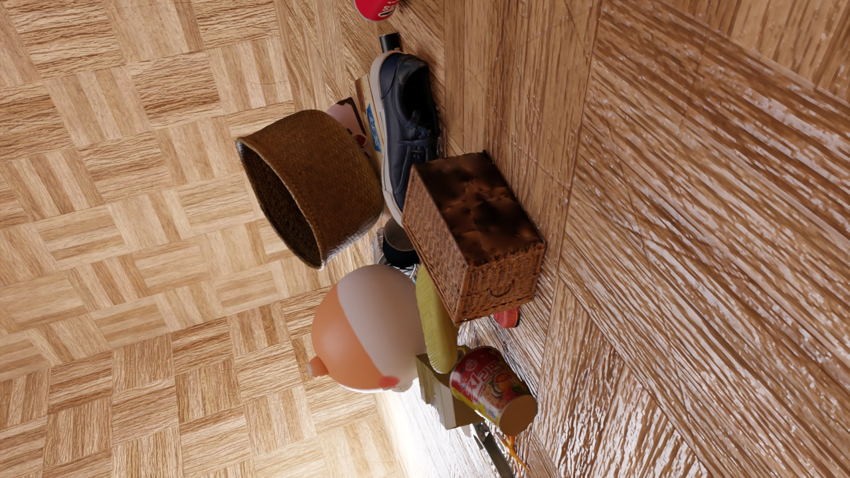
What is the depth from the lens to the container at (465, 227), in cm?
77.1
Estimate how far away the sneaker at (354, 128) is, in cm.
137.0
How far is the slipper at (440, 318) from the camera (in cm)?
94.8
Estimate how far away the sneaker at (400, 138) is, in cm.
95.1
